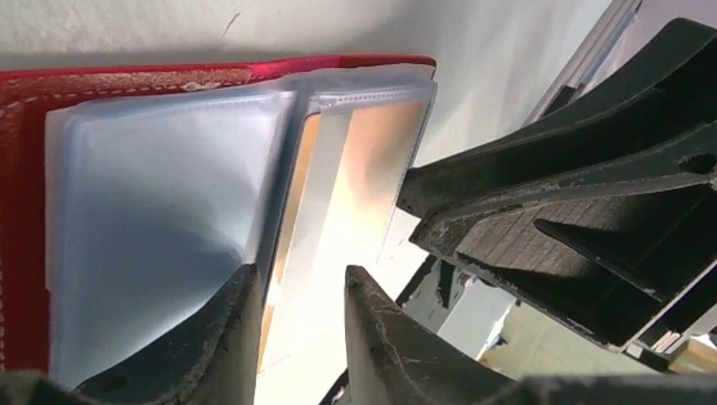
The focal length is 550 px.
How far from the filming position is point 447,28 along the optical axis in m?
0.213

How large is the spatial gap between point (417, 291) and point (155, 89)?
27.7 cm

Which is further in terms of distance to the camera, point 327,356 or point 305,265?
point 327,356

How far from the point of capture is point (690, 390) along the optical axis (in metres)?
0.035

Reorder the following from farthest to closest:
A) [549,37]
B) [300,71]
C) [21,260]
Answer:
[549,37], [300,71], [21,260]

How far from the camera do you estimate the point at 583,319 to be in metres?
0.196

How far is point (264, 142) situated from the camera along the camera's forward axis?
0.126 meters

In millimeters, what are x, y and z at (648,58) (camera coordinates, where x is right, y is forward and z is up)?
(100, 203, 50)

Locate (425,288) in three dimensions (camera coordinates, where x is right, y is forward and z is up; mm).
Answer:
(43, 367, -57)

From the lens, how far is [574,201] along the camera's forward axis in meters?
0.176

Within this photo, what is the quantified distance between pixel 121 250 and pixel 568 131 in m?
0.152

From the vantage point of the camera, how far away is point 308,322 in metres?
0.180

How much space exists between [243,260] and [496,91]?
209mm

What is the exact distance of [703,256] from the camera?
181 millimetres

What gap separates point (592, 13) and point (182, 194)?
16.23 inches

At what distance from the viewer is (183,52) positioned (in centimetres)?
10.7

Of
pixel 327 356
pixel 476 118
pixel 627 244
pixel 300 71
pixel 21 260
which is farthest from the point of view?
pixel 476 118

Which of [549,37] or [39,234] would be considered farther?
[549,37]

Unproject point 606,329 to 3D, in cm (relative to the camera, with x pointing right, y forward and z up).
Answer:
(8.4, 19.5, -4.3)

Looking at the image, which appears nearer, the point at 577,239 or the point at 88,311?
the point at 88,311

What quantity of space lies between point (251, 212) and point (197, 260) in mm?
18

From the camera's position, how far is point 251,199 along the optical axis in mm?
132

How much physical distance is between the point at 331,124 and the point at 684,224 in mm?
124
